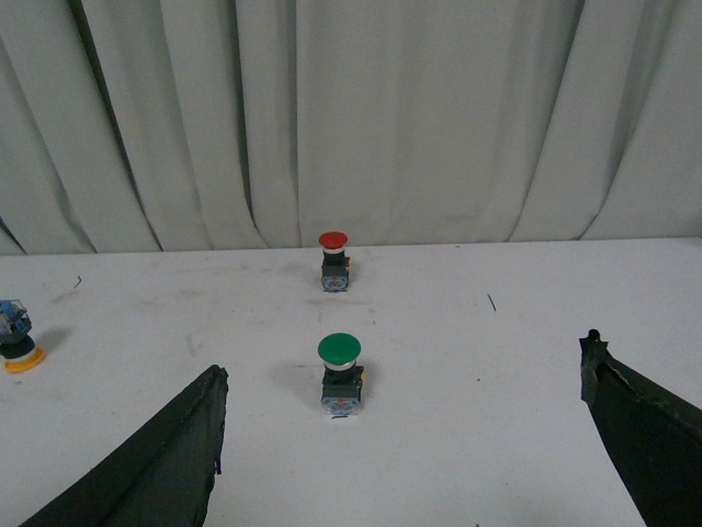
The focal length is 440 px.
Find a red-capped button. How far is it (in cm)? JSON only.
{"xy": [332, 240], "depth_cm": 57.1}
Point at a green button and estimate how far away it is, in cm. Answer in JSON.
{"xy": [340, 348], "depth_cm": 38.8}
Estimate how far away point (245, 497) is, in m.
0.350
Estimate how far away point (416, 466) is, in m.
0.369
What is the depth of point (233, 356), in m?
0.496
